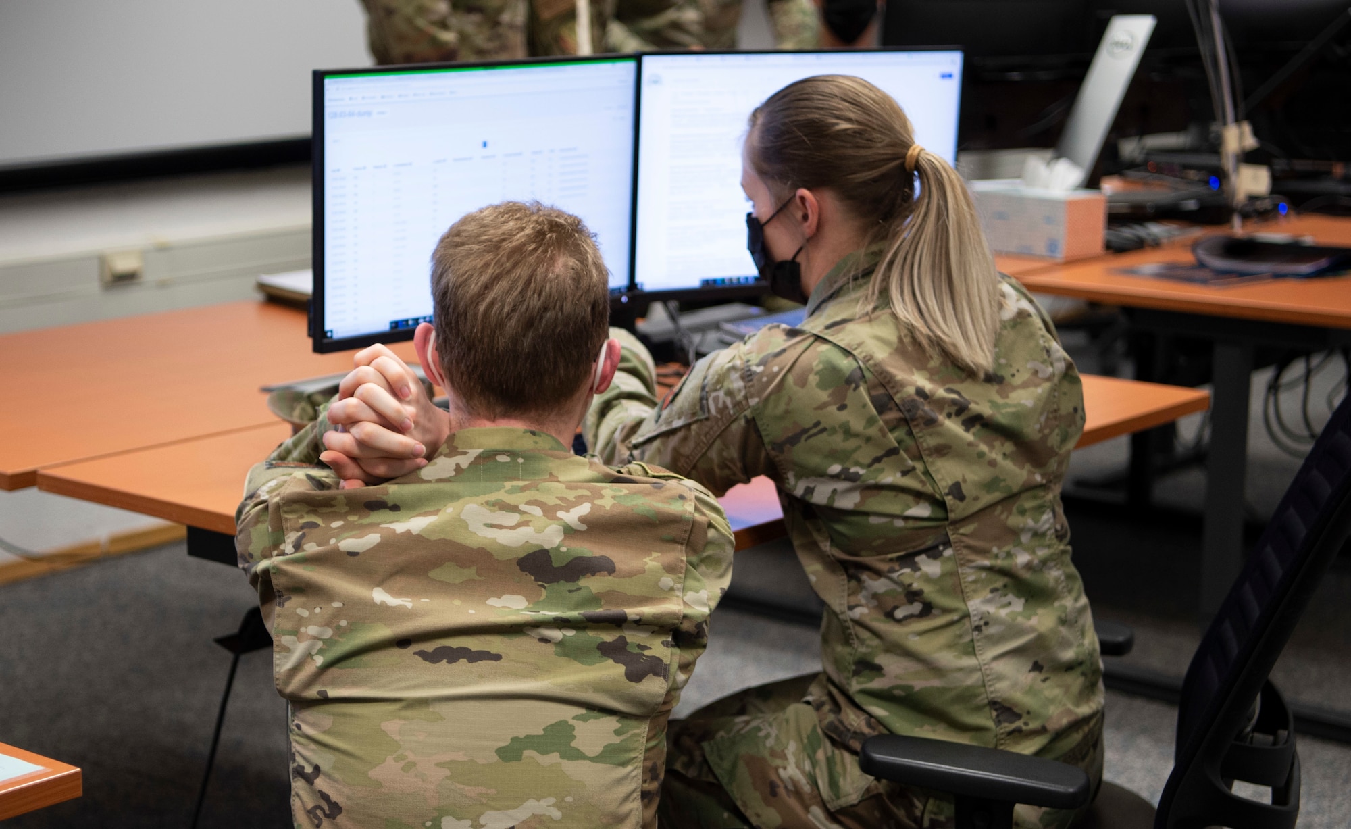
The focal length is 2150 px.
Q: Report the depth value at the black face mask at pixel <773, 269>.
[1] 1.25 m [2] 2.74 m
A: [2] 2.74 m
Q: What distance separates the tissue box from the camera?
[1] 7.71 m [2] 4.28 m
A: [2] 4.28 m
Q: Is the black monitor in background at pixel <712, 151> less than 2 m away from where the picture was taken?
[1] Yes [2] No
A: [2] No
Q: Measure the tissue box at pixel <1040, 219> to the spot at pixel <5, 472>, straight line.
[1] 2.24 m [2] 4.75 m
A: [1] 2.24 m
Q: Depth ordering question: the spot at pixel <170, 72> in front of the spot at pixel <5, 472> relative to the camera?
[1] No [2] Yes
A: [1] No
